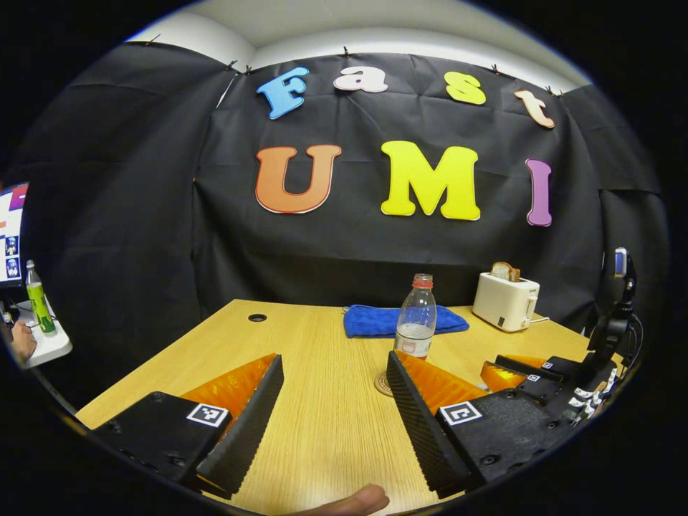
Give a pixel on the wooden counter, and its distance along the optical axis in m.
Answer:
(326, 423), 0.222 m

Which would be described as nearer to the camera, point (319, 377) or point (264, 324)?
point (319, 377)

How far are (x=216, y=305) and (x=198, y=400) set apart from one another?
0.754 metres

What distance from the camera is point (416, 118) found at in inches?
25.01

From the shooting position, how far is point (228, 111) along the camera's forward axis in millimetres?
656

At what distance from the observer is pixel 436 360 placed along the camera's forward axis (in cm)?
39.0

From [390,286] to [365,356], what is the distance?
325mm

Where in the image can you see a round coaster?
(383, 384)

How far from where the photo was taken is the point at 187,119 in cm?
52.9

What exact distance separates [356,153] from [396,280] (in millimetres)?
490

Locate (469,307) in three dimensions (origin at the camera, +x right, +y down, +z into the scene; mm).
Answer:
(453, 198, 710)

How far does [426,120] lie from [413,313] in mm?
759

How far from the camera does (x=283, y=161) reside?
684 millimetres

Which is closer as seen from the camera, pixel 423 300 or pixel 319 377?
pixel 423 300

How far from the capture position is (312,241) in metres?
0.686

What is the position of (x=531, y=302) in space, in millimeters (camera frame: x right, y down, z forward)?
(522, 136, 460)

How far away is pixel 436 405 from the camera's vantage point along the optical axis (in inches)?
3.00

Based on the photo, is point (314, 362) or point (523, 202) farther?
point (523, 202)

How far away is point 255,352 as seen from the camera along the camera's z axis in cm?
38.7
